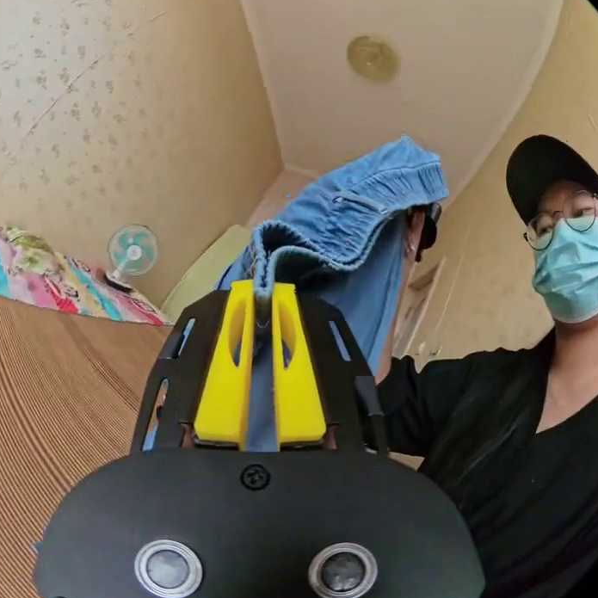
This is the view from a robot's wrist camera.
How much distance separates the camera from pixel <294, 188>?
275.7 cm
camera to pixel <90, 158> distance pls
90.5 cm
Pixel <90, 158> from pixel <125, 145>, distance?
24.3 cm
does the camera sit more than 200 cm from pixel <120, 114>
No
